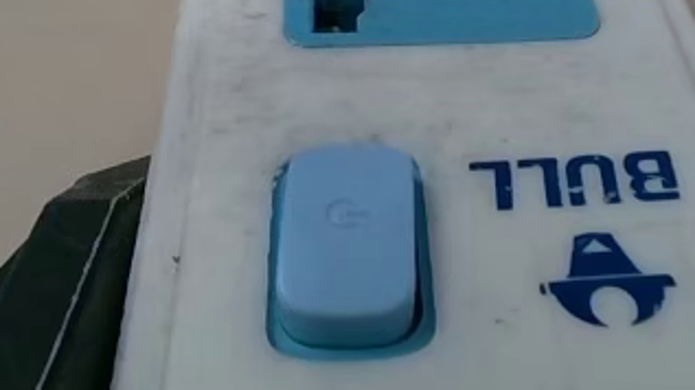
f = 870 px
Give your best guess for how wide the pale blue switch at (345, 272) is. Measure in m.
Approximately 0.011 m
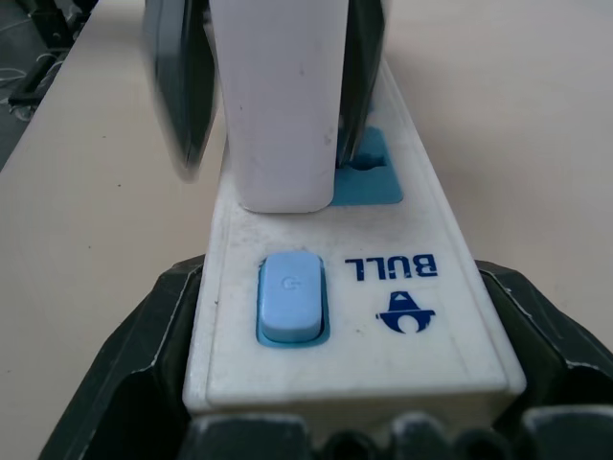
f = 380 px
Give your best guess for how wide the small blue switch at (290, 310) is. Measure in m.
Approximately 0.011 m
